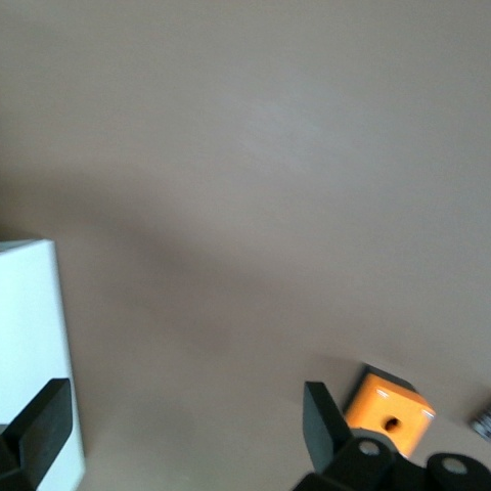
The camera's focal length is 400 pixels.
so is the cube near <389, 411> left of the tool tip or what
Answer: no
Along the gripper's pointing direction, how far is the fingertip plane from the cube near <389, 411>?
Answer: 29.7 centimeters
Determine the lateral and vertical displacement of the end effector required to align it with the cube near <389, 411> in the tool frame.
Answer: 22.4 centimeters right, 17.8 centimeters down
